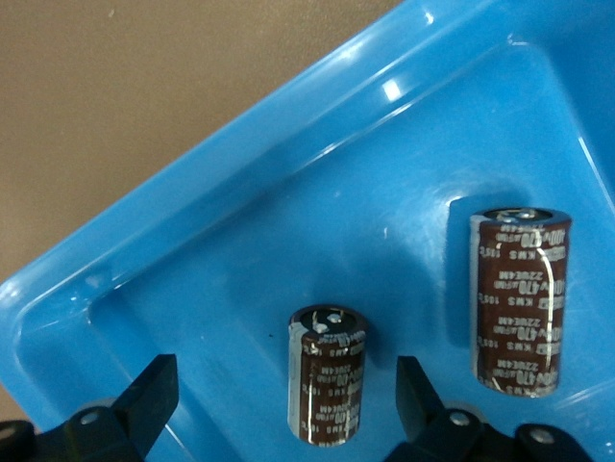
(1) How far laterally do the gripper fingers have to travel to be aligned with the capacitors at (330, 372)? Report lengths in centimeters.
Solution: 1.7 centimeters to the right
